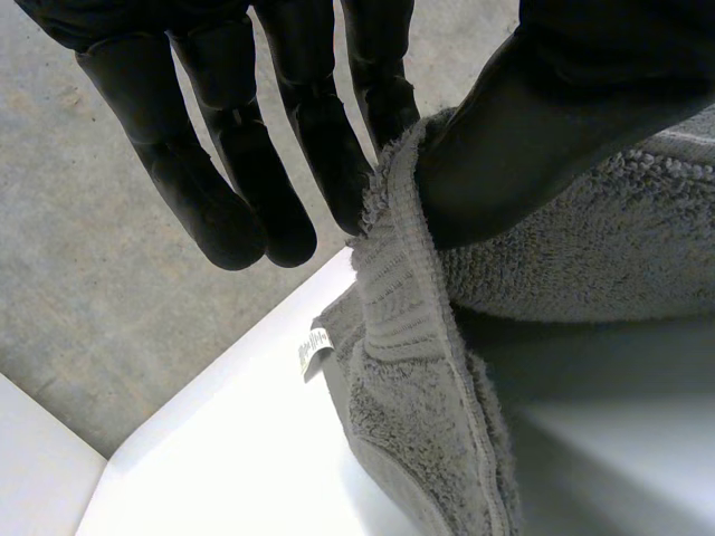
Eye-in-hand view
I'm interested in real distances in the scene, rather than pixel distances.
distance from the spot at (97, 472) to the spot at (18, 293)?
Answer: Roughly 0.269 m.
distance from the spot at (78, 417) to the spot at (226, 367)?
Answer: Roughly 0.230 m.
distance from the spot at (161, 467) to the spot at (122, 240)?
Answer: Roughly 0.320 m.
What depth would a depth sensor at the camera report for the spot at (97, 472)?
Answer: Roughly 0.592 m.
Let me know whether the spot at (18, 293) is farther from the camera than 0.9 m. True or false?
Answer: False.
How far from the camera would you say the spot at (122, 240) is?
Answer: Roughly 0.629 m.
